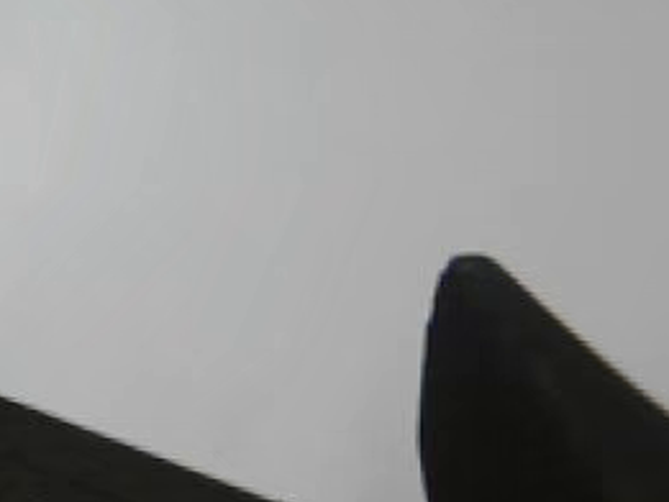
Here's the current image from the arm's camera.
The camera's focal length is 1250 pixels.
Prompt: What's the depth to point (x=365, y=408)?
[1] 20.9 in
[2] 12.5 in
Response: [2]

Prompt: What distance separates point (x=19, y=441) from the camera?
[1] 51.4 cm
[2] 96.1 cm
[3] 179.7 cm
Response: [2]

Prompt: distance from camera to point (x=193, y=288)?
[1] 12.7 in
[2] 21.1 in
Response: [1]

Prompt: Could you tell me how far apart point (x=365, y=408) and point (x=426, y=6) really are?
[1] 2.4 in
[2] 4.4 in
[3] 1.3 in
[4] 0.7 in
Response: [2]

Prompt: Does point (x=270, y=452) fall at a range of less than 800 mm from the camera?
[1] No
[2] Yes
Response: [2]

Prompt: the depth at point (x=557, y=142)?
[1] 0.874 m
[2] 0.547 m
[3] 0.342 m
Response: [3]

